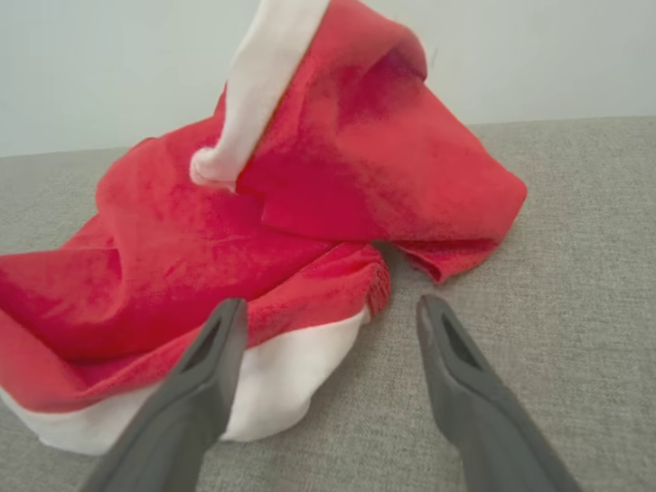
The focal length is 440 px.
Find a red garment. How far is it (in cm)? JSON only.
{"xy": [202, 248], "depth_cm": 14.8}
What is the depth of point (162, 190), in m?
0.16
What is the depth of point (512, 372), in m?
0.14
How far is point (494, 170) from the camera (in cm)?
15.9
